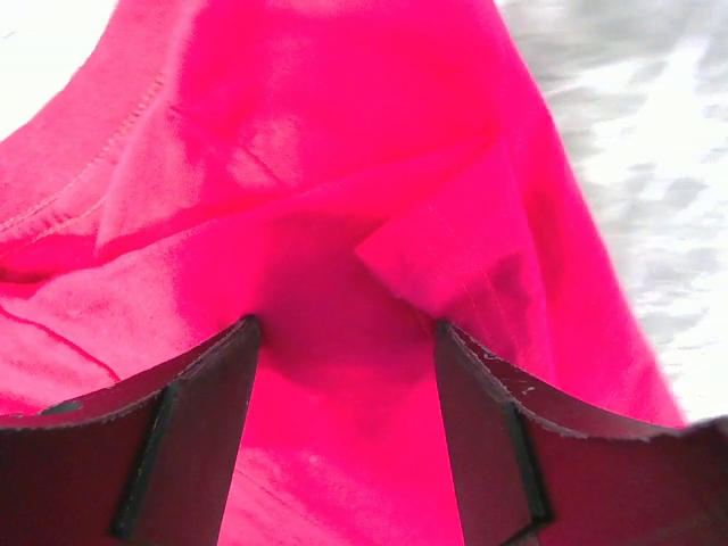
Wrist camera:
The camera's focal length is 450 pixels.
- Is the red fabric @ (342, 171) within a radius of 90 mm around the gripper fingertips? Yes or no?
- yes
